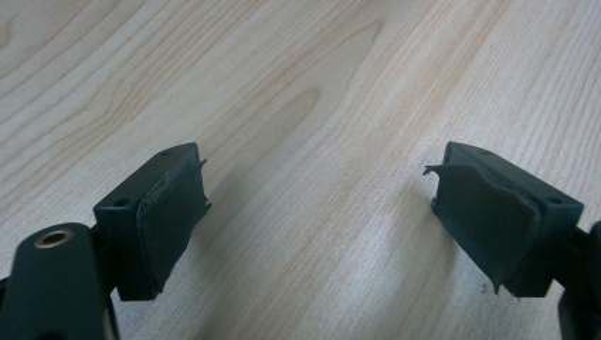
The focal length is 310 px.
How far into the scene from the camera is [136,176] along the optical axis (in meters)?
0.075

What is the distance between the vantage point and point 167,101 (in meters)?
0.120

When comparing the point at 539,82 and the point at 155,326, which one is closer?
the point at 155,326

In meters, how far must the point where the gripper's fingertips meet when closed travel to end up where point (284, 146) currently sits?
0.012

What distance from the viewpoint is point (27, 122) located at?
0.115m

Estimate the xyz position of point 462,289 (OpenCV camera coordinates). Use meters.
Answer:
(0.050, 0.037, 0.094)

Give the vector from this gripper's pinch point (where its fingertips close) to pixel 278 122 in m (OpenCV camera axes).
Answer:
(-0.013, -0.013, 0.009)

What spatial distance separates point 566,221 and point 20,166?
0.161 m

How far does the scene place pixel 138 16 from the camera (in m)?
0.138

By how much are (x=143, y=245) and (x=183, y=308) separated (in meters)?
0.035

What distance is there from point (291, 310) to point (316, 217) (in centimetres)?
3.0

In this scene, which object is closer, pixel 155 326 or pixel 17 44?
pixel 155 326

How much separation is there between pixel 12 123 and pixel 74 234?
0.282ft

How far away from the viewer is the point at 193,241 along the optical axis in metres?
0.098

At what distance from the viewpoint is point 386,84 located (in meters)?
0.124

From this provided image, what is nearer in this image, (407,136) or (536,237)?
(536,237)

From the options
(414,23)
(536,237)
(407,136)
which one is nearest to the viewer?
(536,237)

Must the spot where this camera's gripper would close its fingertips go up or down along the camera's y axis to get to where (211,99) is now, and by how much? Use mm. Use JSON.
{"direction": "up", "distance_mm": 23}

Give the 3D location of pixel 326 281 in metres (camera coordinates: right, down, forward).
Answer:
(0.008, 0.034, 0.094)

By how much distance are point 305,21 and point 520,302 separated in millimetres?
133

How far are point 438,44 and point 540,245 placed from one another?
0.325 feet

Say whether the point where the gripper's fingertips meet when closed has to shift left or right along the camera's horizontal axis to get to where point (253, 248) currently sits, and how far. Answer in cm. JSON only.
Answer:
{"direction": "left", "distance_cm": 2.0}

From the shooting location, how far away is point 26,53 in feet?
0.421

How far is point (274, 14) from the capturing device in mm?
139

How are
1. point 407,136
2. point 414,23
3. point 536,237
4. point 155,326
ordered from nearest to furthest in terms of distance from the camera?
point 536,237, point 155,326, point 407,136, point 414,23

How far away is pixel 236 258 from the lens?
0.317 ft

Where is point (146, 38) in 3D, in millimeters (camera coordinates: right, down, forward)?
(-67, -57, 132)
